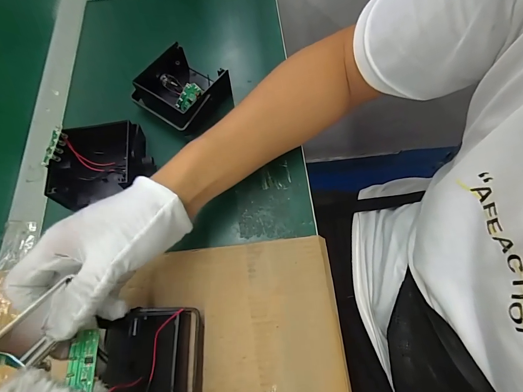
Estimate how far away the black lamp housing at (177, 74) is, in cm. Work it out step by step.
Endpoints: (146, 67), (215, 112)
True span ≈ 10.0 cm
Apparent span = √((215 − 146)² + (112 − 67)²) = 82 px
Focal length ≈ 310 px
Distance = focal length × true span ÷ apparent span = 310 × 10.0 ÷ 82 = 37.8 cm
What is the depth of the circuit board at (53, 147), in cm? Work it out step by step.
Endpoints: (60, 127), (45, 167)
True span ≈ 4.5 cm
Apparent span = √((60 − 45)² + (167 − 127)²) = 43 px
Distance = focal length × true span ÷ apparent span = 310 × 4.5 ÷ 43 = 32.4 cm
